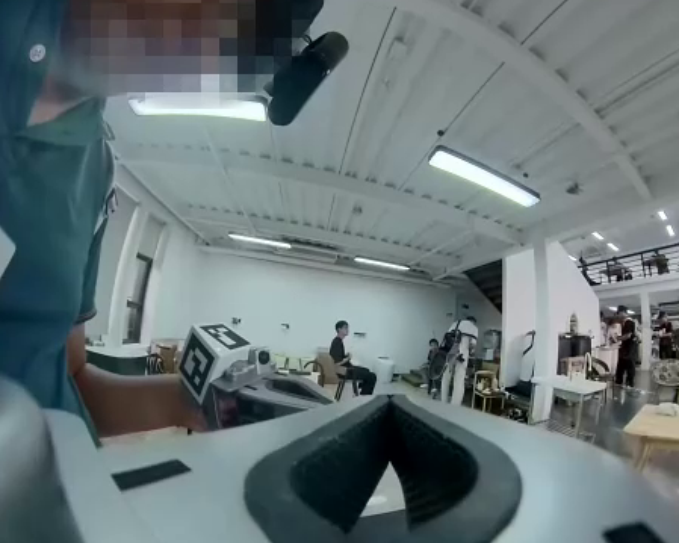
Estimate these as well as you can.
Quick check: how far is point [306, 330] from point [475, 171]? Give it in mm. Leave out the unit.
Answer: 4625
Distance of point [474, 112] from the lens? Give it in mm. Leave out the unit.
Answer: 1307
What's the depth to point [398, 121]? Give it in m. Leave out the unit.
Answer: 1.620
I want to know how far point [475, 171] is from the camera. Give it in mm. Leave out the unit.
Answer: 1507
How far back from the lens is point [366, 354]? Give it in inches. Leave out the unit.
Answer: 200.5
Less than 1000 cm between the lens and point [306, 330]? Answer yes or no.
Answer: Yes
